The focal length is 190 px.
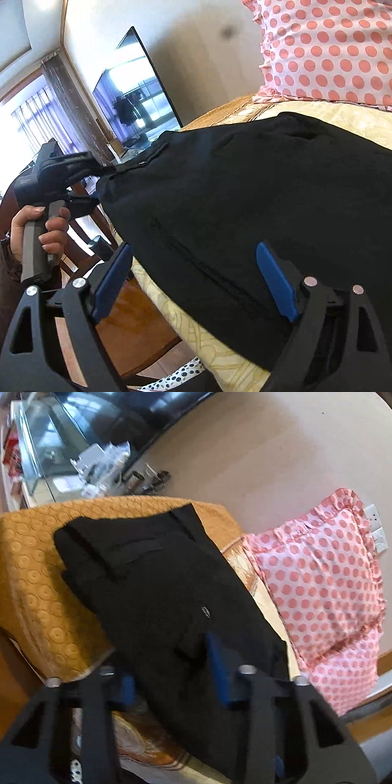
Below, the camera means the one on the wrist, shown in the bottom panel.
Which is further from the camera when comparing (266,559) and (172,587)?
(266,559)

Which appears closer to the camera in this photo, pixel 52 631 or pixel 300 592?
pixel 52 631

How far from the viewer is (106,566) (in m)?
0.093

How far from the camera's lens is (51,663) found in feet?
0.257

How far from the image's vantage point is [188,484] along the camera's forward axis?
1.977 ft

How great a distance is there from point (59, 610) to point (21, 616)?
0.104 feet

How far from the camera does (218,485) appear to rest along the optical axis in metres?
0.571

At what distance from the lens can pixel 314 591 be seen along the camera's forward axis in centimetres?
46.1

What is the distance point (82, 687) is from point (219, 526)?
395mm

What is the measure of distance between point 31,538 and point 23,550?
1.0 centimetres

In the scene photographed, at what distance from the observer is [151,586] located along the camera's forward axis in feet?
0.381

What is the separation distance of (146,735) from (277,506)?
64.7 centimetres

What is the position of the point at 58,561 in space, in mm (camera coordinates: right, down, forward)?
(-86, -17, 92)

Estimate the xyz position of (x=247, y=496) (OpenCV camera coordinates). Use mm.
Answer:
(178, -305, 555)

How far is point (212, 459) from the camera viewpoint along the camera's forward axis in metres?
0.538

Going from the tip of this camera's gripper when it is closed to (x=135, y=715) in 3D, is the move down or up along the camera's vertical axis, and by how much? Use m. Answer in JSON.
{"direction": "down", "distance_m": 0.047}

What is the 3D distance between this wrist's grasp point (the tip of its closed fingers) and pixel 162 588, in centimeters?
3.8

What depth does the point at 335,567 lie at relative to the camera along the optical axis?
0.437 metres

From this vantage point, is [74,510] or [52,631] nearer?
[52,631]

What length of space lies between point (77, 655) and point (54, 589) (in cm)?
4.1

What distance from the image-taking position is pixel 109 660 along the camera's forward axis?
0.296ft

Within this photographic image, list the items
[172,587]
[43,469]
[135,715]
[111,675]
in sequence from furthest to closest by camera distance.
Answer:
[43,469]
[172,587]
[135,715]
[111,675]

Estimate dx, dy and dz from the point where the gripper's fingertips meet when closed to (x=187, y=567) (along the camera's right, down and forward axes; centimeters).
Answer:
(0.6, -5.3, 2.7)

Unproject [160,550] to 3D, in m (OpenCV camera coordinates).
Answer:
(-0.027, -0.029, 0.141)

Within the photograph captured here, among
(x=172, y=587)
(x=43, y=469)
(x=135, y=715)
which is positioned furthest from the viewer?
(x=43, y=469)

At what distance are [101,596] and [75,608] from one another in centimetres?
2.4

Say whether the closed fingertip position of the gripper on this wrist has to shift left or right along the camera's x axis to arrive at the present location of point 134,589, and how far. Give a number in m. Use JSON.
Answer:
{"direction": "left", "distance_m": 0.023}
